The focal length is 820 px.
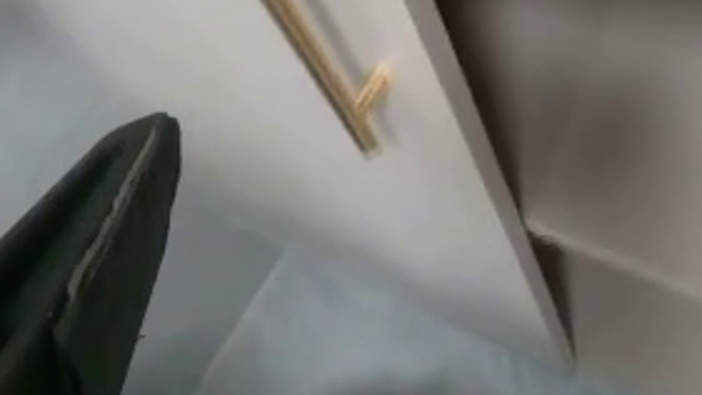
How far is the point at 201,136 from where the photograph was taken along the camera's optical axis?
762 millimetres

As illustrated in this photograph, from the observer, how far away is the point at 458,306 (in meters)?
0.836

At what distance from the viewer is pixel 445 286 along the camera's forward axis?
788 mm

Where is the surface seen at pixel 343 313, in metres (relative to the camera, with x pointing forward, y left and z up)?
(1.025, 0.007, -0.142)

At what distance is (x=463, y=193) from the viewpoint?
52.5 cm

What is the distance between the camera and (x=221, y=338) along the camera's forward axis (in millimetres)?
1051

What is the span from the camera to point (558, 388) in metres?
0.887

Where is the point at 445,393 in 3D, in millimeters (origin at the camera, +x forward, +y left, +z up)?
(932, -109, -221)

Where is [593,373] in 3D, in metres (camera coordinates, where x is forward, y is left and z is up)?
(0.882, -0.265, -0.192)

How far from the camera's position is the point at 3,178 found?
0.746 m

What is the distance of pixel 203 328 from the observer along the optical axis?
3.347 feet

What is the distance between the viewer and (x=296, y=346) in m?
1.028
